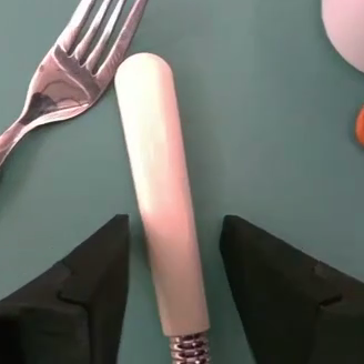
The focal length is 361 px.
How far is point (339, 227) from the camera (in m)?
0.100
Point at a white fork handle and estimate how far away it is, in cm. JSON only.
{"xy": [160, 186], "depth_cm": 9.7}
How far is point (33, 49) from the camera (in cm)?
11.5
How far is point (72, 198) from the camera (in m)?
0.106
